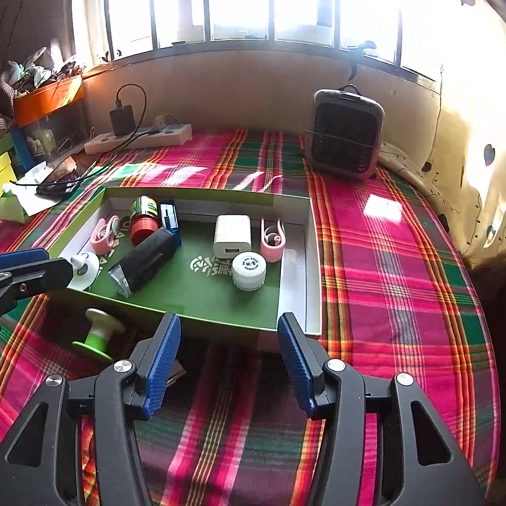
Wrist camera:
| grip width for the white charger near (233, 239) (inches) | 1.3 |
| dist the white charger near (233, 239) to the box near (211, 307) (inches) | 2.4 |
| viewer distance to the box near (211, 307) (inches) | 7.4 |
